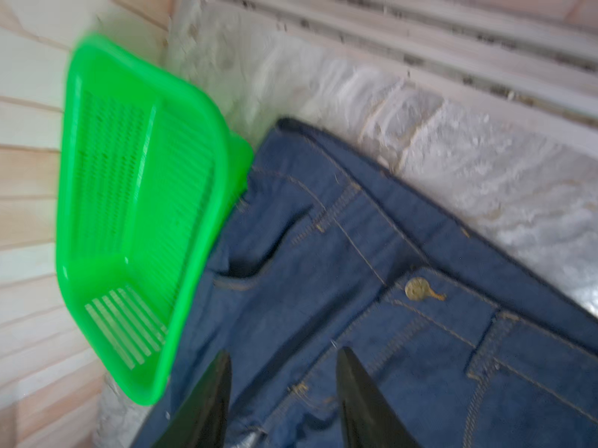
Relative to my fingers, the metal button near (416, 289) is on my right.
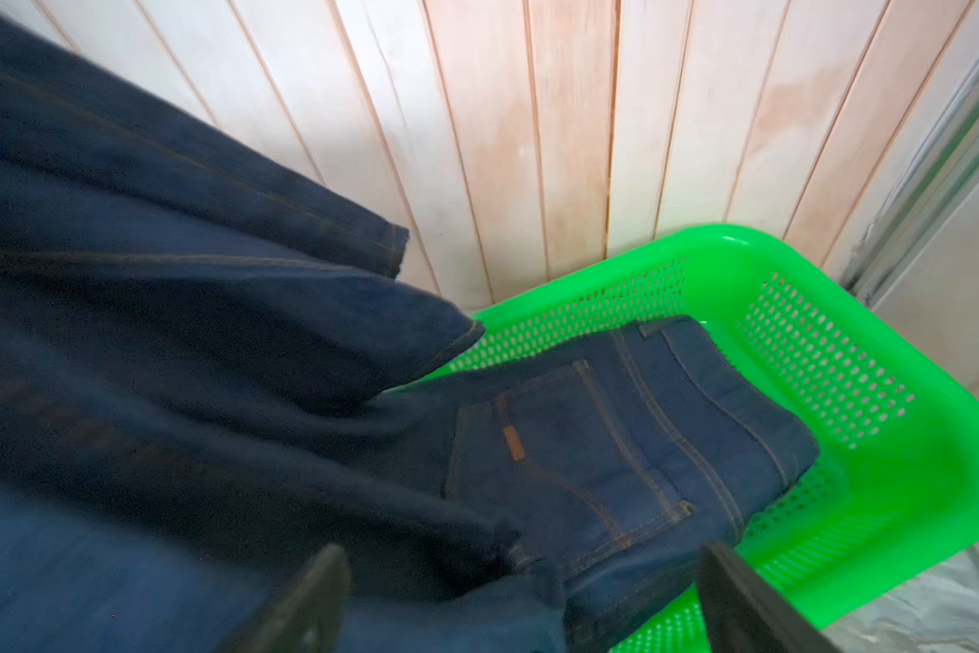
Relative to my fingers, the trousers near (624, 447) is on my right.
